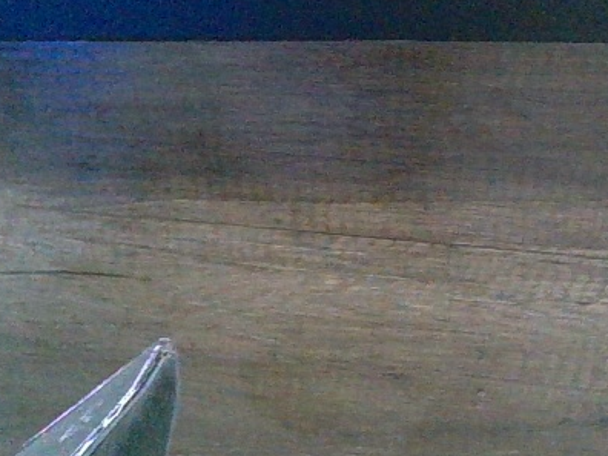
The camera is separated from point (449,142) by 24 cm.
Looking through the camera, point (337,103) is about 24 cm away.
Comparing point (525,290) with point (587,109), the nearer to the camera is point (587,109).
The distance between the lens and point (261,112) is 25 cm.
